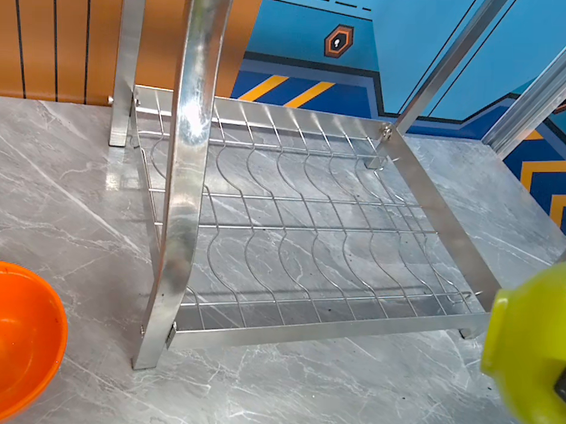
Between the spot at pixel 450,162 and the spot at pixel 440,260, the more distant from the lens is the spot at pixel 450,162.
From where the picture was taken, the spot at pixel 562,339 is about 0.230 m away.
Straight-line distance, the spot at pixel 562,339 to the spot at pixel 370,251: 0.299 m.
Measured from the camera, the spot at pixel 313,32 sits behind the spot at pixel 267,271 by 0.161 m.
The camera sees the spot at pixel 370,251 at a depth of 0.527 m.
